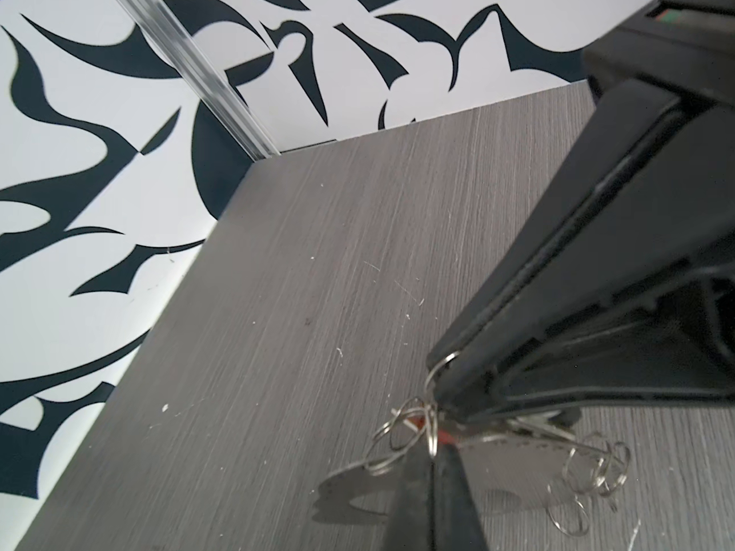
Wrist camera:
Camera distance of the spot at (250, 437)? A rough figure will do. approximately 0.37m
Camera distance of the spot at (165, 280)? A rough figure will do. approximately 0.62m
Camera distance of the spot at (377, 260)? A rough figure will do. approximately 0.42m
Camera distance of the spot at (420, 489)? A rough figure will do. approximately 0.08m
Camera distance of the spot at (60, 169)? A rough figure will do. approximately 0.52m
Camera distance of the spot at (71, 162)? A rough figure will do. approximately 0.53m
